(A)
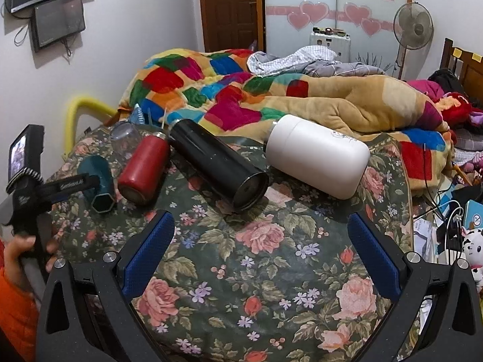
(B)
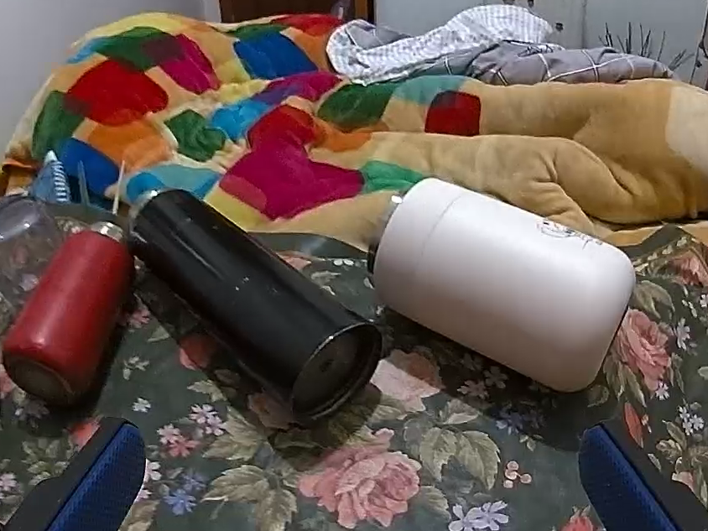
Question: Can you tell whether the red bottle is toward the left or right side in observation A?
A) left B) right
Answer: A) left

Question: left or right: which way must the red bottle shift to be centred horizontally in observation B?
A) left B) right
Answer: B) right

